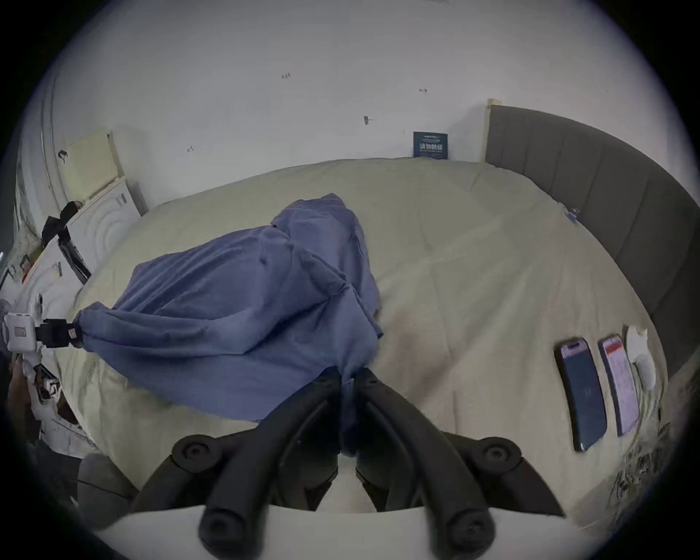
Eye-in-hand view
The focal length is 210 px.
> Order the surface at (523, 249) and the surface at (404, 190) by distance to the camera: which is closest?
the surface at (523, 249)
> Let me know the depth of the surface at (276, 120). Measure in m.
about 0.748 m
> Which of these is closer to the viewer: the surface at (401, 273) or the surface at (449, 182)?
the surface at (401, 273)
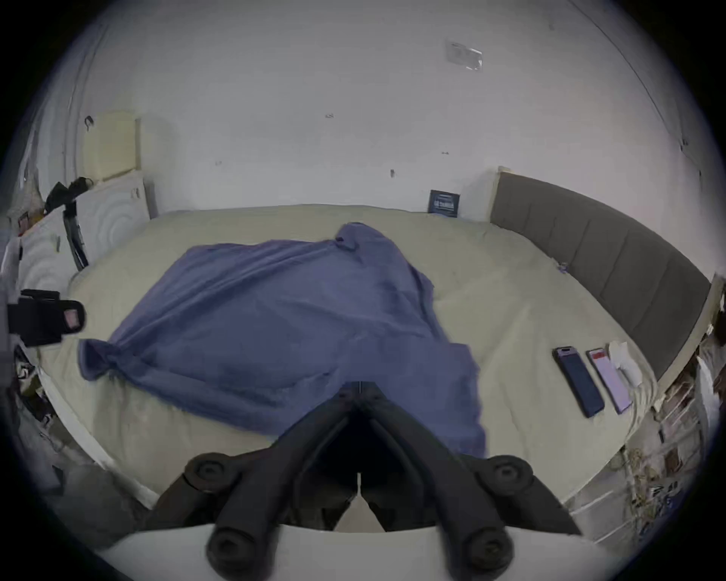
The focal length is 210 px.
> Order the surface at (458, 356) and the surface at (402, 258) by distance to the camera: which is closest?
the surface at (458, 356)
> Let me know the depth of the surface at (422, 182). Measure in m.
about 1.028 m
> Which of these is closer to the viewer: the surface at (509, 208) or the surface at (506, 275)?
the surface at (506, 275)
